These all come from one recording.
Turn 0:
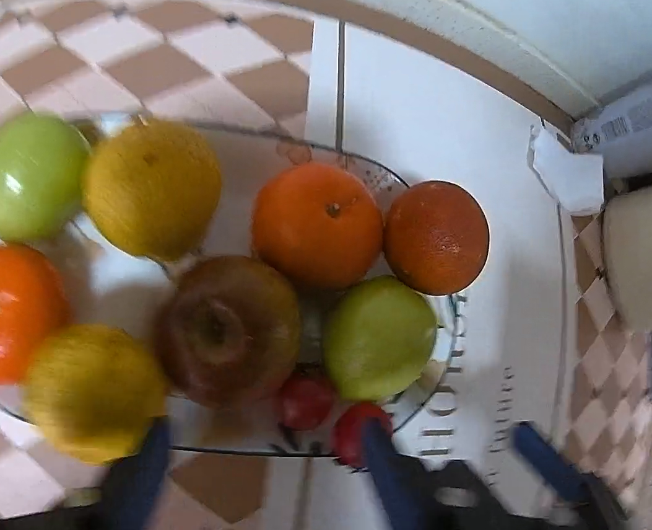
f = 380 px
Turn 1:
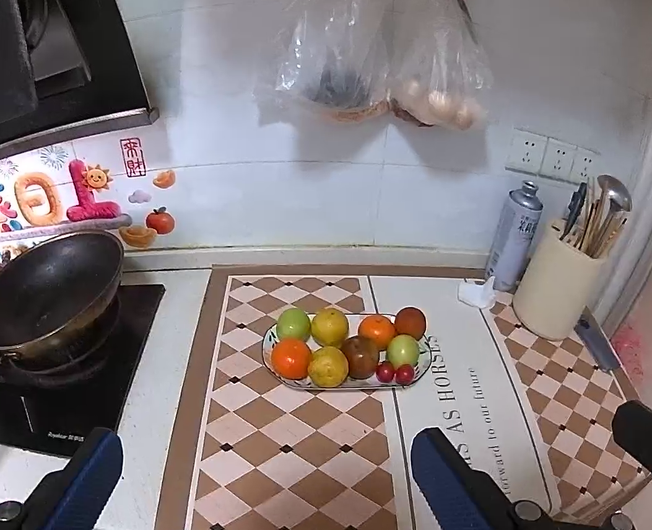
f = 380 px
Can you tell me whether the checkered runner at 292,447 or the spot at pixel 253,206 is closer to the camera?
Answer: The checkered runner at 292,447
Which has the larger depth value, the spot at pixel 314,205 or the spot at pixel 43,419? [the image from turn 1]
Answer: The spot at pixel 314,205
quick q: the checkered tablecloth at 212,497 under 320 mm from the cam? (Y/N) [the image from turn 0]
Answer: Y
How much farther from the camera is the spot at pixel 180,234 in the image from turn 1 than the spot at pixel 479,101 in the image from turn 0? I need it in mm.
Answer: 449 mm
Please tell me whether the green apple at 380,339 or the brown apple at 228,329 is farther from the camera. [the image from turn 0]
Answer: The green apple
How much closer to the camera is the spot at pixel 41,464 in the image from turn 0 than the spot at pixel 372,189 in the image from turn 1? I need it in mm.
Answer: 590 mm
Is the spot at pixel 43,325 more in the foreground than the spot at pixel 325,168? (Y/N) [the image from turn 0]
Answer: Y
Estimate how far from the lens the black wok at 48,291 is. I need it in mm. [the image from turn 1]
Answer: About 581 mm
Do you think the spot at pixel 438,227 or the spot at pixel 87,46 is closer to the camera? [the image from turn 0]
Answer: The spot at pixel 438,227
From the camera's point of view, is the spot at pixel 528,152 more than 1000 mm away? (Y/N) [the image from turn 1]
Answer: N
